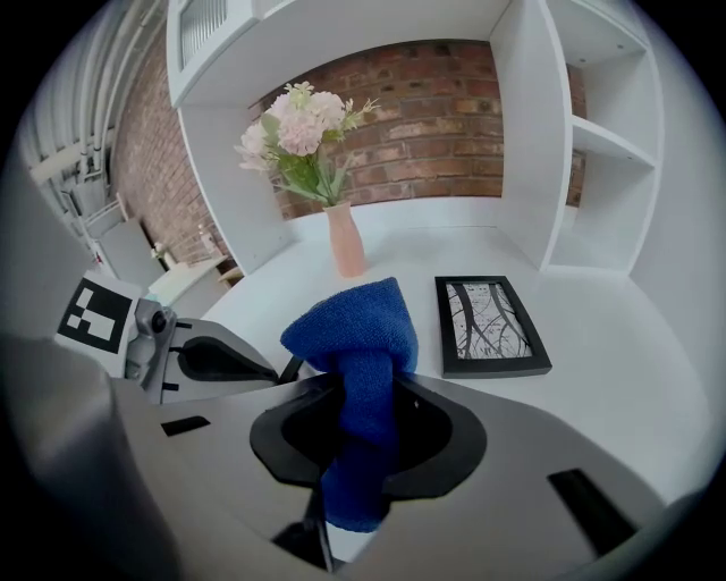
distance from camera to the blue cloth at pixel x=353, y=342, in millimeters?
86
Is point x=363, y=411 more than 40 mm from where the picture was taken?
Yep
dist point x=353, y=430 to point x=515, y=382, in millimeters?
153
